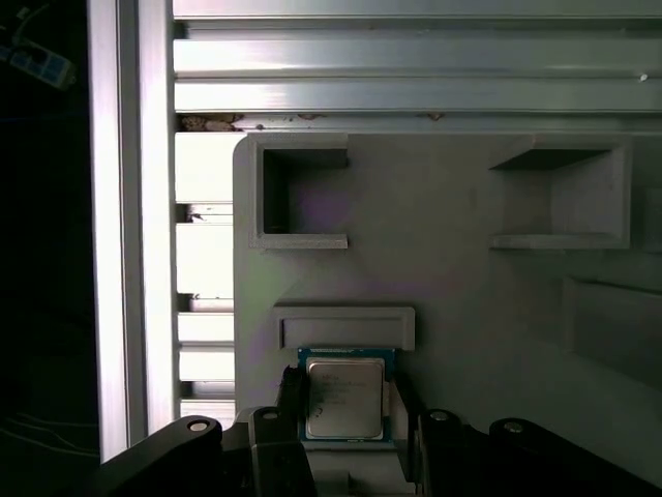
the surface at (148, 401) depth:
186 mm.
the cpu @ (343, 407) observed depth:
156 mm.
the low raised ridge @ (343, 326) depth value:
166 mm.
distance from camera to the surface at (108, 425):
183 mm.
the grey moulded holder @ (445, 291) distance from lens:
174 mm.
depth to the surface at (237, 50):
178 mm.
